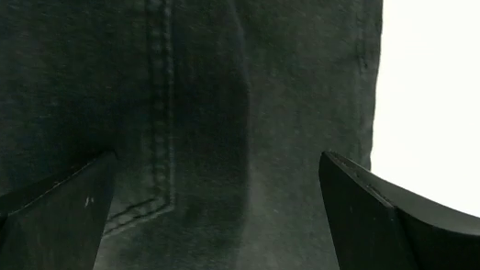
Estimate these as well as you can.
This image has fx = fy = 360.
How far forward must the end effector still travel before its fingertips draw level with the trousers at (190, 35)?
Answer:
0.042 m.
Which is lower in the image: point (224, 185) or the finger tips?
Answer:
Point (224, 185).
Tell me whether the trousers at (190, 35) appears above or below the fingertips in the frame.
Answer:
Above.
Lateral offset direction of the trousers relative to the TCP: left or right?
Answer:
Left.
